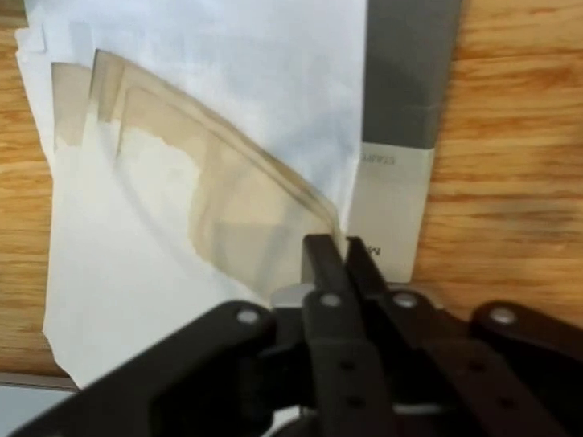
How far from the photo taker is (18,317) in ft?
0.93

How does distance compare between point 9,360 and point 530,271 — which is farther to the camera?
point 9,360

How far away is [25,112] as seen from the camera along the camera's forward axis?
0.23 m

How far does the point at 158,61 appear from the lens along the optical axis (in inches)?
7.84

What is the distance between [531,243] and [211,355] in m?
0.15

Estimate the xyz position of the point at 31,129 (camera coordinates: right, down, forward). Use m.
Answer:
(-0.105, -0.036, 0.229)

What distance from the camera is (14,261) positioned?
265mm

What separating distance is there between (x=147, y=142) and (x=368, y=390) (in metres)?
0.14

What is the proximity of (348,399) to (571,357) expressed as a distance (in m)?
0.05

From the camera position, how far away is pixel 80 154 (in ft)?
0.73

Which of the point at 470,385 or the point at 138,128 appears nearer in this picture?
the point at 470,385

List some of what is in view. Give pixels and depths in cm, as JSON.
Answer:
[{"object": "grey booklet", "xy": [408, 40], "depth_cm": 19.1}]

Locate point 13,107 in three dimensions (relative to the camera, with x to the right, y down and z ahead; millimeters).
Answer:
(-111, -45, 226)

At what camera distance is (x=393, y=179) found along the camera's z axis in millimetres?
213

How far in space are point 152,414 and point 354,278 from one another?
0.226 feet

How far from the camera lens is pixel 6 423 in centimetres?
30.2

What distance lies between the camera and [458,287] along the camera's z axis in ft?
0.77

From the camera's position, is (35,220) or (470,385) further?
(35,220)
